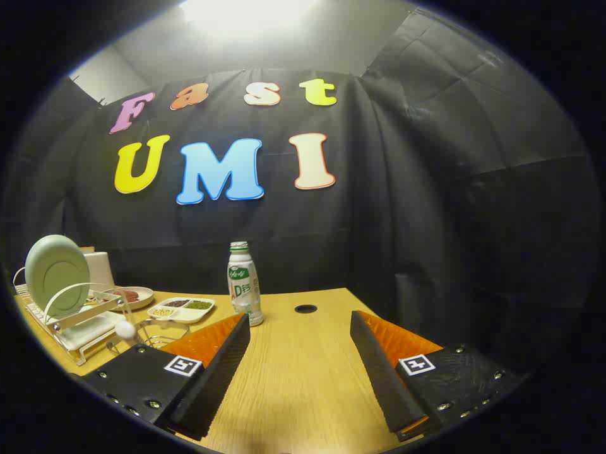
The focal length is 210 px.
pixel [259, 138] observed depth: 797 mm
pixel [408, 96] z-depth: 576 mm
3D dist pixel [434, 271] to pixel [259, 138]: 878 mm
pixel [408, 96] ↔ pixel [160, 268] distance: 1246 mm
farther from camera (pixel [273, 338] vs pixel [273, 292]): pixel [273, 292]
